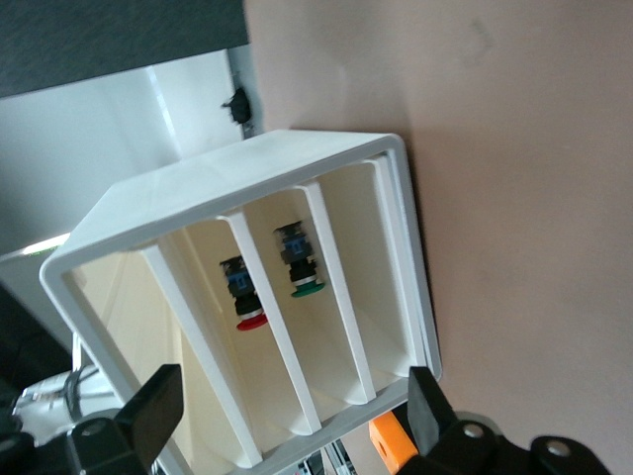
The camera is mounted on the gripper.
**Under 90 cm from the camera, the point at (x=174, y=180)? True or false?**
True.

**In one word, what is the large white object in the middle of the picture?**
Bin

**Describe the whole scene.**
A white bin with several dividers sits on a plain tan surface, seen at a tilt from above. Two small dark parts, one with a red end and one with a green end, lie in separate compartments. Black gripper fingers show at the bottom edge, with a bright orange object near one of them.

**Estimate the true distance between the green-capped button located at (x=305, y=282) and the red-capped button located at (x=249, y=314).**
6.7 cm.

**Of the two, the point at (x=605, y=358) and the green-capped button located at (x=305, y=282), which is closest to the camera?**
The point at (x=605, y=358).

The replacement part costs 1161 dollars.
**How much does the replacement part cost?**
1161 dollars

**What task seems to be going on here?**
A gripper seems to be sorting or picking up small button-like parts.

